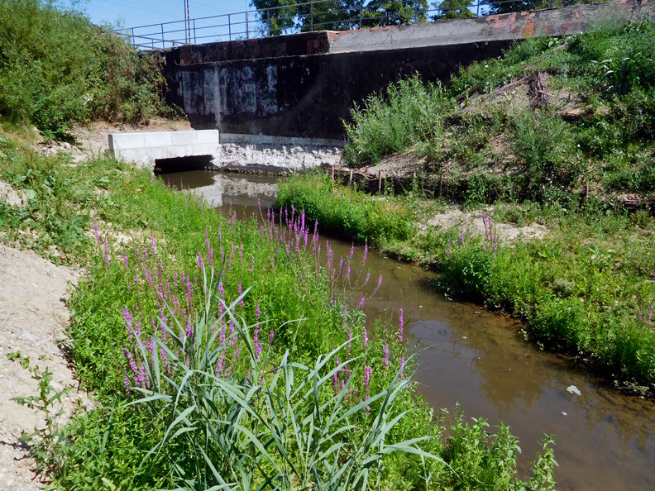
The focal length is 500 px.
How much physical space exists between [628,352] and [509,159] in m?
6.11

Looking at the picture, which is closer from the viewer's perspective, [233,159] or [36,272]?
[36,272]

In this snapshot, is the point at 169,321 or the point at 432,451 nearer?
the point at 432,451

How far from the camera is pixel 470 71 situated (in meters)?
13.4

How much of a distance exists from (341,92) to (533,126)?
7721mm

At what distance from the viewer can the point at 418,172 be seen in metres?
11.2

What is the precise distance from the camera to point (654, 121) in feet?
30.7

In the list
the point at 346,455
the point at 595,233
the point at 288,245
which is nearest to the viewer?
the point at 346,455

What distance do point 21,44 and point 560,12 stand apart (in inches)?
590

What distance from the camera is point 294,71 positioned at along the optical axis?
17.7 meters

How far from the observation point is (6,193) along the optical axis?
21.4 ft

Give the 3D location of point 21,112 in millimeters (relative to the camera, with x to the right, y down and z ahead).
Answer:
(-7378, -3217, 11948)

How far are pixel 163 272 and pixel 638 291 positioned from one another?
217 inches

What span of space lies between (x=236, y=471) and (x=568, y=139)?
962 cm

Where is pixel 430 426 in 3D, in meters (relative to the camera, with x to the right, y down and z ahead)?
(0.77, 1.36, 3.71)

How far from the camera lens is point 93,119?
60.7ft

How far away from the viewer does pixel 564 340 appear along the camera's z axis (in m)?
5.74

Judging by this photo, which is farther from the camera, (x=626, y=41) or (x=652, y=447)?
(x=626, y=41)

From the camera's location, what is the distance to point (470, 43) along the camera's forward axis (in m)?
14.0

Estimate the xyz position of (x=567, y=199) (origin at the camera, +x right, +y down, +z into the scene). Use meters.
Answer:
(4.37, -0.83, 8.99)

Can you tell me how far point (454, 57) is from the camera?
14.1 m

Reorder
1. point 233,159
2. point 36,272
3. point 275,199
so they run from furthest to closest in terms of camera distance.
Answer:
1. point 233,159
2. point 275,199
3. point 36,272

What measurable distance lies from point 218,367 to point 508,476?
203cm
